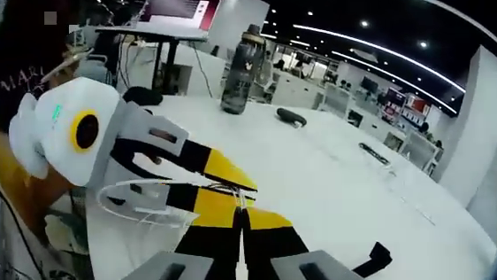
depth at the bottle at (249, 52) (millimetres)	455
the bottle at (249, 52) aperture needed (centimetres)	6.7
